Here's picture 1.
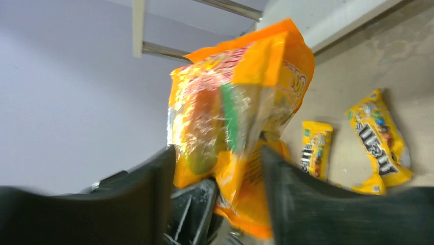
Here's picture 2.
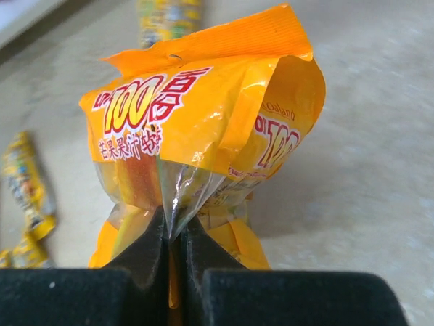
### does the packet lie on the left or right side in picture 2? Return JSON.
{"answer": "left"}

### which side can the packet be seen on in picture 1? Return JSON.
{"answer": "right"}

